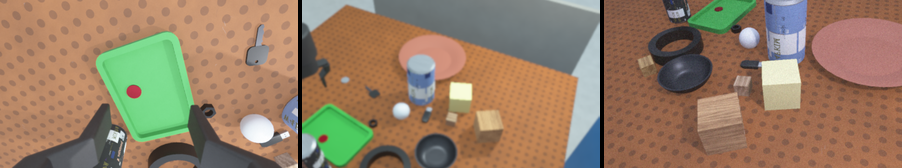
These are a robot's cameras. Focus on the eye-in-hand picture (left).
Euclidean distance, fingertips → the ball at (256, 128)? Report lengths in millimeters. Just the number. 183
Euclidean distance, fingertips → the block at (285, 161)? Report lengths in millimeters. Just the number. 306
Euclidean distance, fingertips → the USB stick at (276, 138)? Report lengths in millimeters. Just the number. 260
